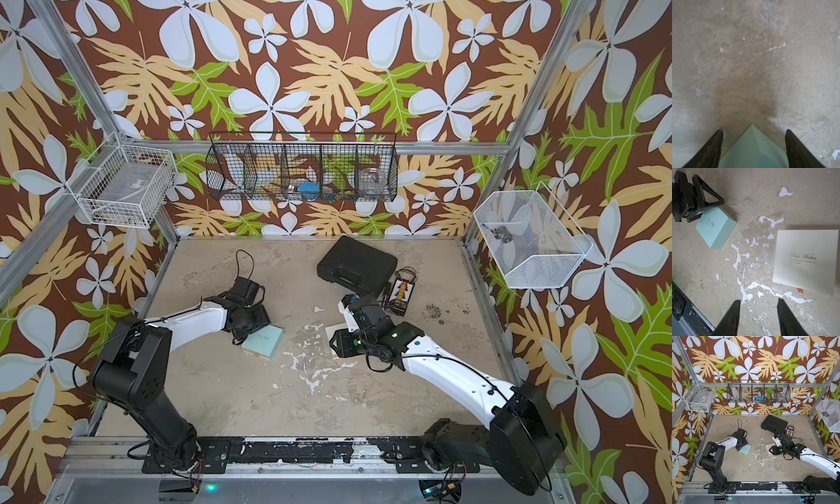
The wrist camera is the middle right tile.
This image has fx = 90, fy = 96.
I need to know which of the mint box seen at column 717, row 227 and the cream box seen at column 805, row 260 is farther from the camera.
=> mint box
Grasp planning: width of the mint box seen at column 717, row 227 (centimeters)? Roughly is fine.
=> 10
